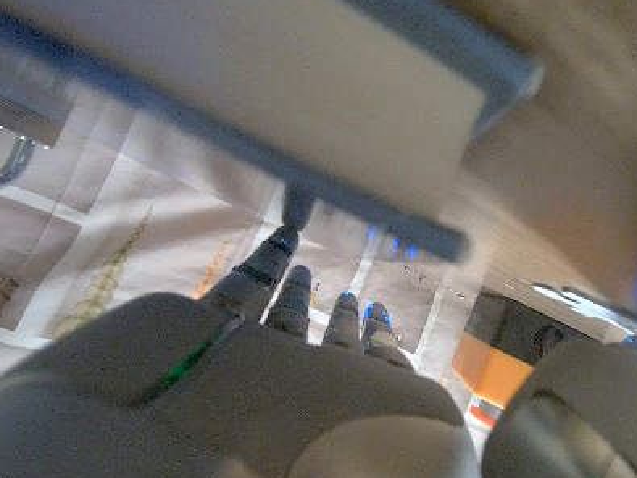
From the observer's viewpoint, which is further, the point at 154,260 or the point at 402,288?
the point at 402,288

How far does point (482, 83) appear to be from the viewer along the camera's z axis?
0.035 meters

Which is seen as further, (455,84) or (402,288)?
(402,288)

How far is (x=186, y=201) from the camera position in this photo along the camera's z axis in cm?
60.6

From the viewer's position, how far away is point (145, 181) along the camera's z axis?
0.601 meters

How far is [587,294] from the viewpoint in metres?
0.113

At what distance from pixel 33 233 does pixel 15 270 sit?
0.164ft

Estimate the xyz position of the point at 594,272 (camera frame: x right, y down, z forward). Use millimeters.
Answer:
(76, 8, 86)

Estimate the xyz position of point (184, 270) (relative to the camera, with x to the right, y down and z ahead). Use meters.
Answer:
(-0.193, 0.046, 0.599)

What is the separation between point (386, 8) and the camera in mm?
34

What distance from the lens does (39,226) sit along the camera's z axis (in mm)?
590

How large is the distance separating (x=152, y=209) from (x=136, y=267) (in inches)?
3.22

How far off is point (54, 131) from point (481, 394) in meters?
0.314

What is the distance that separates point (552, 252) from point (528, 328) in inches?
6.17

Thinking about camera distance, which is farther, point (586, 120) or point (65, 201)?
point (65, 201)

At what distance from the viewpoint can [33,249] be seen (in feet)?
1.926

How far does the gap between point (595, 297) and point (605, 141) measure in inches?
4.08

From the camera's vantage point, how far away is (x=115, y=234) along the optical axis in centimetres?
59.3

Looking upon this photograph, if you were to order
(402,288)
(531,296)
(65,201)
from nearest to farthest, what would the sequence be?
(531,296) → (65,201) → (402,288)

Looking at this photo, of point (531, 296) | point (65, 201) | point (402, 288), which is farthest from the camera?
point (402, 288)

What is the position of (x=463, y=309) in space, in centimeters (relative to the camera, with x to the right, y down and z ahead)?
(30.3, 13.5, 70.0)

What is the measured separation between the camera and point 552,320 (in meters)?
0.210

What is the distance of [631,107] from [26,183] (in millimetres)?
691
